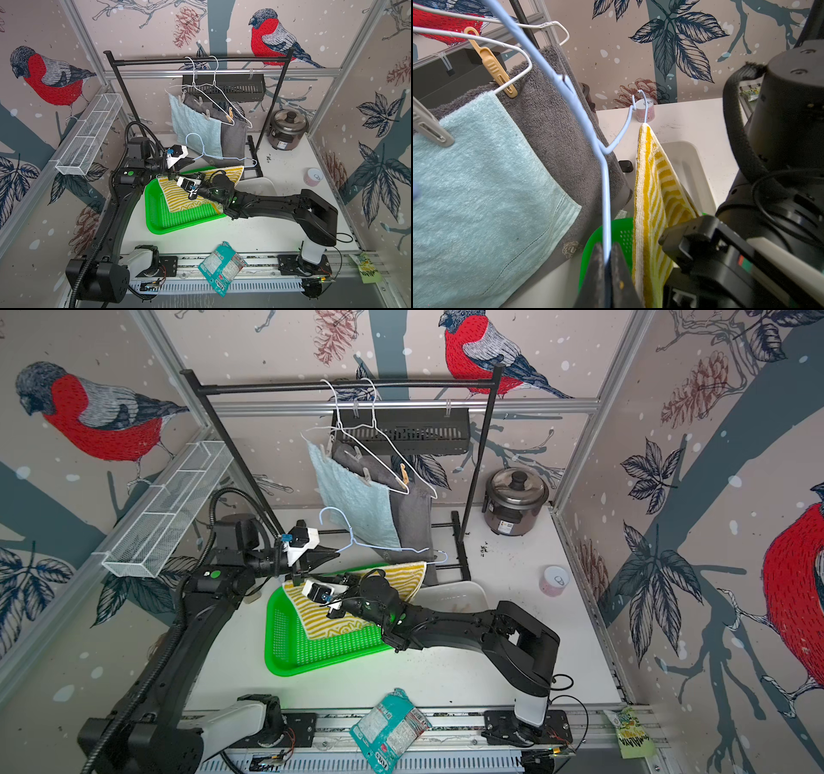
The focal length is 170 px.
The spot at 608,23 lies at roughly 646 millimeters from the camera.
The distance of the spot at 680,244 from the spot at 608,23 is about 749 millimeters.
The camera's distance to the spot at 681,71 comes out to 721 millimeters.
